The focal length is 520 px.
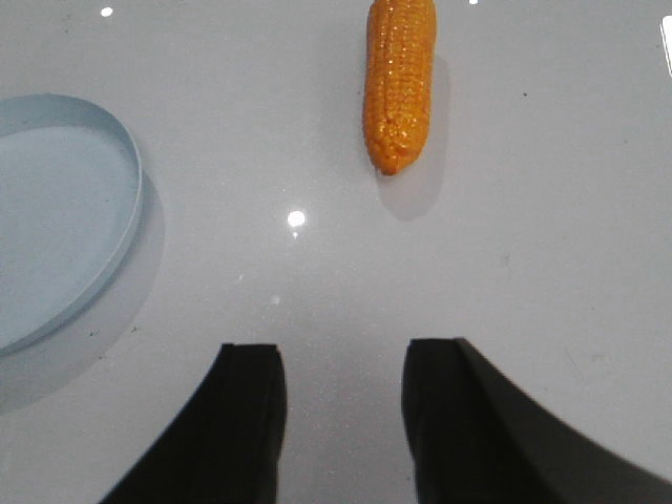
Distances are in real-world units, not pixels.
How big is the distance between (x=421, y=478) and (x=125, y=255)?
0.250m

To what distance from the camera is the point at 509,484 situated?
7.4 centimetres

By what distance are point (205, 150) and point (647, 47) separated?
11.58 inches

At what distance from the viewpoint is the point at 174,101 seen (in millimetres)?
360

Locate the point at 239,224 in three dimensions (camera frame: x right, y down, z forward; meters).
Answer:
(-0.055, -0.009, 0.304)

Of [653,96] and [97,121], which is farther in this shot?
[97,121]

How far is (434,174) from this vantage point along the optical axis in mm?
307

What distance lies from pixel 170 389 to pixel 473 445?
0.210 meters

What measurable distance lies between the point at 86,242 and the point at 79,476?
0.424 feet

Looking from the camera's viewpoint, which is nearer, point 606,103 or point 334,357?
point 334,357

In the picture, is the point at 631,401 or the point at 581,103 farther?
the point at 581,103

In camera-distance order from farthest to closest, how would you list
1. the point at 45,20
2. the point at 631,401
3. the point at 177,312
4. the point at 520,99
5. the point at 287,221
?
the point at 45,20, the point at 520,99, the point at 287,221, the point at 177,312, the point at 631,401

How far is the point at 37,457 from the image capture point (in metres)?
0.251

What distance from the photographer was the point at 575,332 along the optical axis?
0.253 meters

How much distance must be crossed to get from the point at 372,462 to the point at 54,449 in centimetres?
15.3

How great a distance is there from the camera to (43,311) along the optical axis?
0.288m

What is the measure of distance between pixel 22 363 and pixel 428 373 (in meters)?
0.255

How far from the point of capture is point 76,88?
37.6cm

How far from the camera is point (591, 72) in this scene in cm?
33.3

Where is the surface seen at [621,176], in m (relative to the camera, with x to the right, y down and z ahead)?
(0.162, -0.035, 0.294)

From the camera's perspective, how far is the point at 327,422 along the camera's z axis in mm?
245

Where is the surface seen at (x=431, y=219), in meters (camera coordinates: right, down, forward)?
(0.056, -0.011, 0.292)

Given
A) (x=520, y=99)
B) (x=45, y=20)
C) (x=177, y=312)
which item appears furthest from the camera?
(x=45, y=20)
